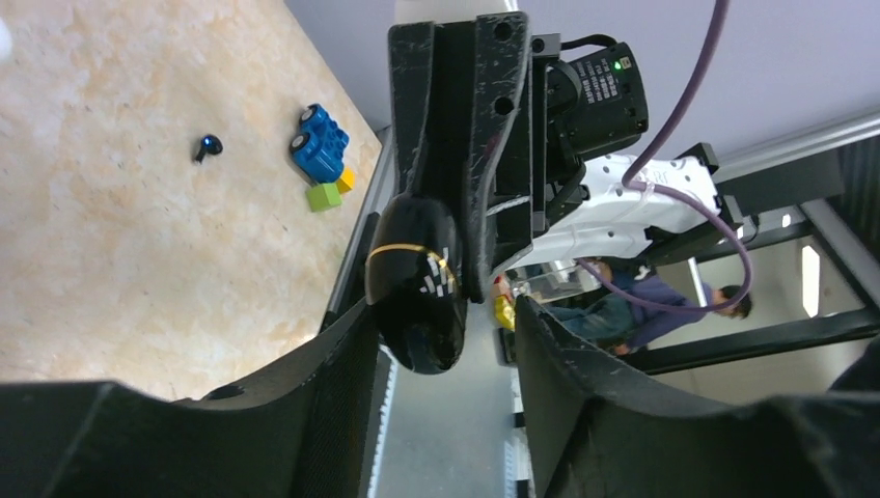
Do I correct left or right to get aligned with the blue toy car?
Left.

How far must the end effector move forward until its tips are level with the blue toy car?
323 millimeters.

